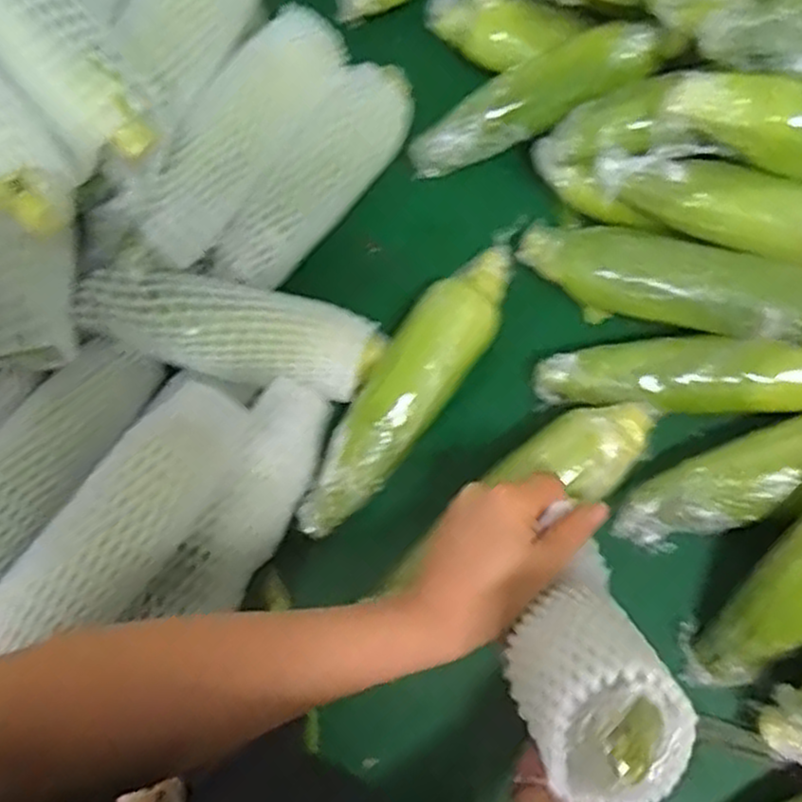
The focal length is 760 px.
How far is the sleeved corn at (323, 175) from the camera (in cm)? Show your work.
Edge pixels: (402, 70), (230, 280)
Physical span ~ 21.2 cm
Apparent span = sqrt((402 - 230)**2 + (280 - 70)**2) = 271 px
Distance = focal length * physical span / apparent span = 760 * 21.2 / 271 = 59.5 cm
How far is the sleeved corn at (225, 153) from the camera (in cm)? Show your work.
Edge pixels: (322, 17), (148, 246)
Physical span ~ 20.9 cm
Apparent span = sqrt((322 - 148)**2 + (246 - 17)**2) = 288 px
Distance = focal length * physical span / apparent span = 760 * 20.9 / 288 = 55.2 cm
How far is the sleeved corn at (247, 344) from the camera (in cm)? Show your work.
Edge pixels: (74, 297), (370, 362)
Physical span ~ 21.7 cm
Apparent span = sqrt((370 - 74)**2 + (362 - 297)**2) = 303 px
Distance = focal length * physical span / apparent span = 760 * 21.7 / 303 = 54.4 cm
